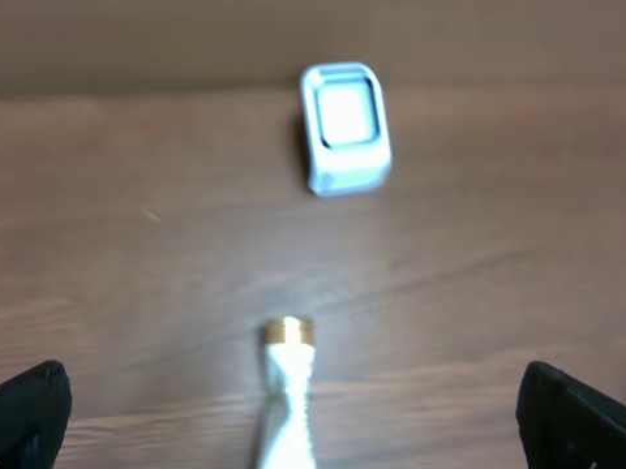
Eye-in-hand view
What's the depth to the spot at (x=76, y=34)?
The camera's distance to the spot at (x=76, y=34) comes out to 17.9 in.

Work out how far the spot at (x=442, y=237) is from the camera's viewpoint.
The spot at (x=442, y=237) is at a depth of 20.8 in.

The spot at (x=496, y=229) is further than the spot at (x=171, y=421) by how much?
Measured from the camera, the spot at (x=496, y=229) sits behind the spot at (x=171, y=421) by 5.5 in.

How much distance separates the camera from the spot at (x=270, y=427)?
The spot at (x=270, y=427) appears at a camera distance of 15.4 in.

Depth check: which is nearer the camera, the spot at (x=611, y=420) or the spot at (x=416, y=220)?
Out of the spot at (x=611, y=420) and the spot at (x=416, y=220), closest to the camera is the spot at (x=611, y=420).

What's the spatial distance between the spot at (x=611, y=420) and the spot at (x=496, y=229)?
Between the spot at (x=611, y=420) and the spot at (x=496, y=229), the distance is 20.1 in.

Estimate the real-world distance between the spot at (x=270, y=427) and the spot at (x=442, y=237).
A straight line from the spot at (x=270, y=427) to the spot at (x=442, y=237) would be 11.7 in long.

Q: distance between the spot at (x=76, y=34) and the spot at (x=171, y=421)?
Straight-line distance, the spot at (x=76, y=34) to the spot at (x=171, y=421): 16.9 in.

